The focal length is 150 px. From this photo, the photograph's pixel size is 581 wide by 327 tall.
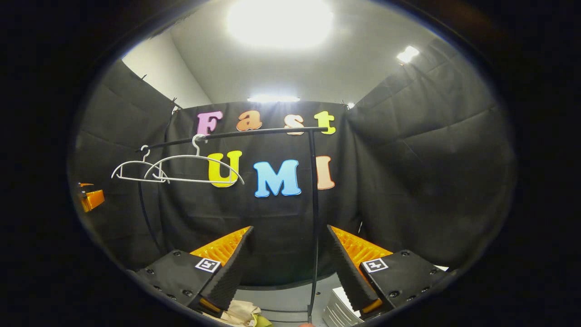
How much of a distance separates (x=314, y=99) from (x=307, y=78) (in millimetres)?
692

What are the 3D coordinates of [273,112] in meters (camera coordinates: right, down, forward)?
(-0.166, -0.567, 1.247)

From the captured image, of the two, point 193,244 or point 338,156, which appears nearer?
point 193,244

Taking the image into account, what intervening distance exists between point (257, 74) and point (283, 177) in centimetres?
239.2

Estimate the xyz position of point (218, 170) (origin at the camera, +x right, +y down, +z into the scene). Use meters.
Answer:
(-0.572, 0.037, 1.031)

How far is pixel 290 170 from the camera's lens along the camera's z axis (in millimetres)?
1108

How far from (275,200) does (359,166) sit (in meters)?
0.699

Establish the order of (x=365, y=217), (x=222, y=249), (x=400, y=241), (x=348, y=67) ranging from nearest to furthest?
(x=222, y=249), (x=400, y=241), (x=365, y=217), (x=348, y=67)

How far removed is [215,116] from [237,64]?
1.656m

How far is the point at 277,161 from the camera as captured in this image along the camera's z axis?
112.2 cm

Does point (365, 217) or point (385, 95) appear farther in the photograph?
point (365, 217)

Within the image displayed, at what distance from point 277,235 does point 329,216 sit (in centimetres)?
42.9

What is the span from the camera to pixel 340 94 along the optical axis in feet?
9.016

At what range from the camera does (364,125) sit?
0.977 m

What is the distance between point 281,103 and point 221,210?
1.188m

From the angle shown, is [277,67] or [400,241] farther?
[277,67]

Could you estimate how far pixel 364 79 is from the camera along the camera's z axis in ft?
7.086

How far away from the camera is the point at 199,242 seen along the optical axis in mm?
785

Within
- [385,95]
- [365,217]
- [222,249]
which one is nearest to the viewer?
[222,249]

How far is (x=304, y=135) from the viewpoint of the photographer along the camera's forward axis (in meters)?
1.205

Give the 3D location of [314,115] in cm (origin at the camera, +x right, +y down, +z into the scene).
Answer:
(21.9, -54.6, 128.2)

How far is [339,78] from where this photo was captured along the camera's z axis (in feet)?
7.454

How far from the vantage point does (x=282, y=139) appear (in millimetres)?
1176
